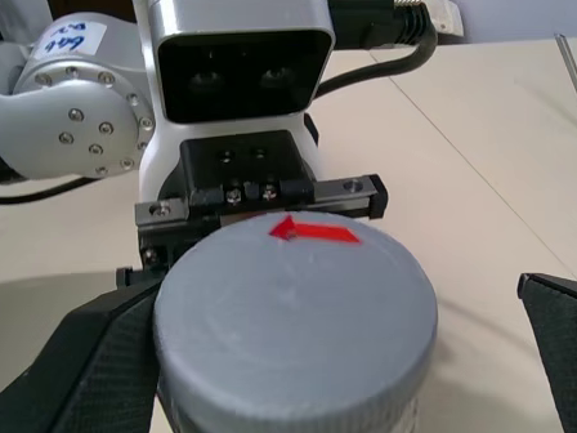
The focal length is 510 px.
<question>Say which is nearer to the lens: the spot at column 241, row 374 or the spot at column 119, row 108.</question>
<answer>spot at column 241, row 374</answer>
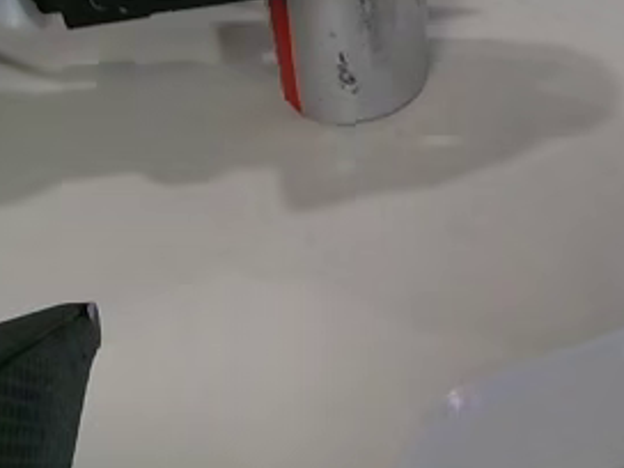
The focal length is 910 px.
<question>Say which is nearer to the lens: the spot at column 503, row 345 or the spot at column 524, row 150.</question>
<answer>spot at column 503, row 345</answer>
